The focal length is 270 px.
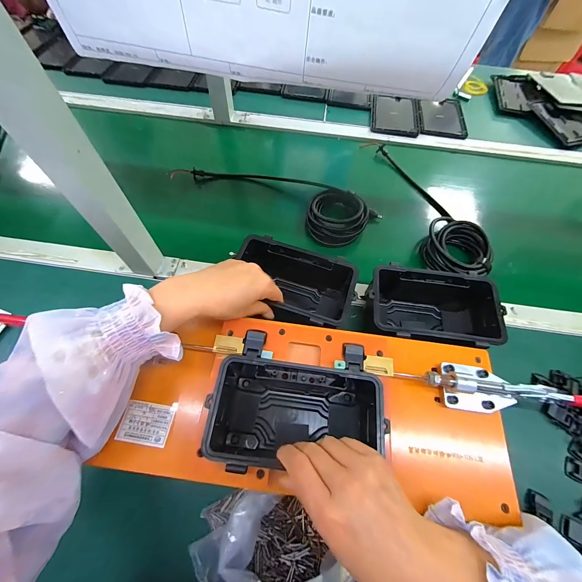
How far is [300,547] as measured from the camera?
1.037 ft

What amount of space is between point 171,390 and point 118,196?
26.0 cm

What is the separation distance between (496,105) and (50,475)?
3.588 ft

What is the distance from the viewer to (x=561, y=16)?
1560 mm

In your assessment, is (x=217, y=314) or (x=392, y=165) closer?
(x=217, y=314)

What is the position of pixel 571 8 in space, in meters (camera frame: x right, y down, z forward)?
(1.605, -1.615, 1.515)

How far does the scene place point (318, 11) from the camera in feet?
0.56

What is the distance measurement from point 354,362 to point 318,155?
56.8cm

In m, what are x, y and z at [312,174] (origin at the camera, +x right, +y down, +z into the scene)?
(0.056, -0.302, 0.701)

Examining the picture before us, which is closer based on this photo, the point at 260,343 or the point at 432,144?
the point at 260,343

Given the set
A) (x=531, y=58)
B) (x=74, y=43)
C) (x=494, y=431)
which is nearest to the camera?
(x=74, y=43)

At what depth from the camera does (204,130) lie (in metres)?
0.67

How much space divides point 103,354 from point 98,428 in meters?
0.07

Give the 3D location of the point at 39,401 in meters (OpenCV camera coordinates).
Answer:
(-0.201, 0.088, 0.224)

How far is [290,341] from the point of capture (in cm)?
32.2

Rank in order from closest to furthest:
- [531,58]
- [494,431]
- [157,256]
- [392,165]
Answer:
1. [494,431]
2. [157,256]
3. [392,165]
4. [531,58]

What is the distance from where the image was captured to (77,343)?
0.766ft

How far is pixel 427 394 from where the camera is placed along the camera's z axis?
324 mm

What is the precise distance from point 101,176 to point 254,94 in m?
0.53

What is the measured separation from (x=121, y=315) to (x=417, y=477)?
335 mm

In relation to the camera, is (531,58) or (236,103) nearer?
(236,103)

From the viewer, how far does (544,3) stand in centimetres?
130.4

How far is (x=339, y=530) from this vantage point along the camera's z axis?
0.20 m
